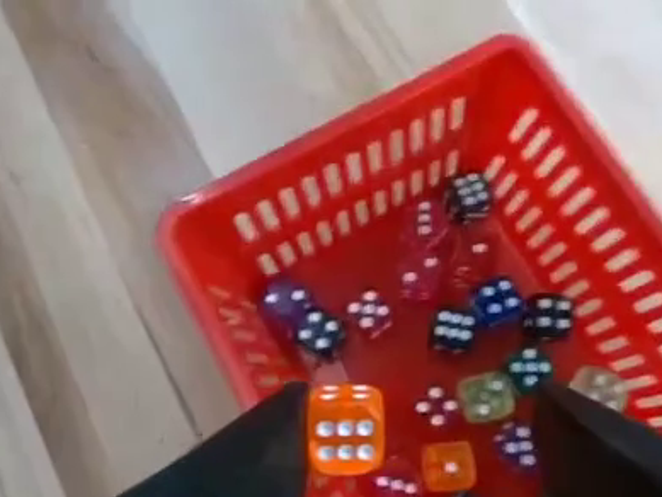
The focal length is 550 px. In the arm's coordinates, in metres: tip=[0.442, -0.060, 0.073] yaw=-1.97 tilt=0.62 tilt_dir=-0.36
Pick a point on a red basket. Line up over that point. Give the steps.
Red basket: pixel (536, 342)
Spot straight below the gripper: (416, 421)
Offset right in the picture ≈ 0.040 m
Offset up in the picture ≈ 0.026 m
Picture right, in the arm's axes = (cos(yaw), sin(yaw)) = (cos(-1.97), sin(-1.97)) = (-0.389, -0.921)
Picture up, in the arm's axes = (-sin(yaw), cos(yaw)) = (0.921, -0.389)
Move = offset right × picture right + offset up × picture up = 0.040 × (-0.389, -0.921) + 0.026 × (0.921, -0.389) = (0.008, -0.047) m
New position = tip + move = (0.442, -0.060) + (0.008, -0.047) = (0.450, -0.107) m
Distance to move = √(0.008² + (-0.047)²) = 0.048 m
Lined up already (within 0.02 m)? 0.048 ≥ 0.02, so no
